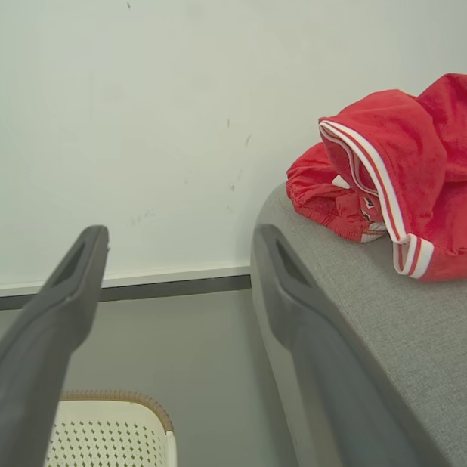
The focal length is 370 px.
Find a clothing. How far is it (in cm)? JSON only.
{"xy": [416, 150], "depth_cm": 29.8}
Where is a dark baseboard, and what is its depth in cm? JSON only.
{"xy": [225, 282], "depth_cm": 80.9}
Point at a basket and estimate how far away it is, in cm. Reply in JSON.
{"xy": [111, 428], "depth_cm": 49.5}
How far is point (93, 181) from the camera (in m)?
0.706
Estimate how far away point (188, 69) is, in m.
0.614
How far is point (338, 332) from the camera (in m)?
0.074
